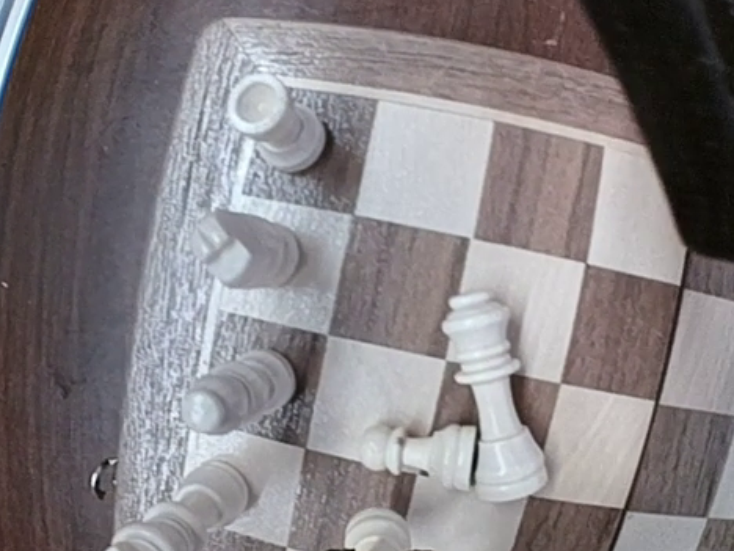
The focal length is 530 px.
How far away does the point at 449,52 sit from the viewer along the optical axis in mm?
130

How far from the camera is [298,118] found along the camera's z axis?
115mm

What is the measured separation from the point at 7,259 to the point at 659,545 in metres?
0.239

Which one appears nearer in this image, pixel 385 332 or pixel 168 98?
pixel 385 332

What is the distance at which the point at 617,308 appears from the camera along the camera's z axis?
0.124 meters

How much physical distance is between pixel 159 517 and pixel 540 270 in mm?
106

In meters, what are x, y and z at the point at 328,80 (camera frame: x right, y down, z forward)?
(-0.010, -0.051, 0.134)

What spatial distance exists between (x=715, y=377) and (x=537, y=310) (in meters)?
0.056

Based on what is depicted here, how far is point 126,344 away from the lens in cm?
16.4

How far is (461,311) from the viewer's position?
11.9 centimetres

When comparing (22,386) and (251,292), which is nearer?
(251,292)

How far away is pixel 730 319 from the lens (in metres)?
0.120

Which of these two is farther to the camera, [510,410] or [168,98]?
[168,98]

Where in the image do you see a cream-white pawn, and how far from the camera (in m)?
(377, 526), 0.106 m

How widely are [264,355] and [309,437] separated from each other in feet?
0.082

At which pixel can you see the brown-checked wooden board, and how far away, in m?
(160, 390), 0.137 m

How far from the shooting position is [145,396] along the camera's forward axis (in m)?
0.138

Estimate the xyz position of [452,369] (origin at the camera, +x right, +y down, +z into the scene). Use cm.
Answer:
(2.1, 2.3, 12.9)

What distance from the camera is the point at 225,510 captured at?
121 mm
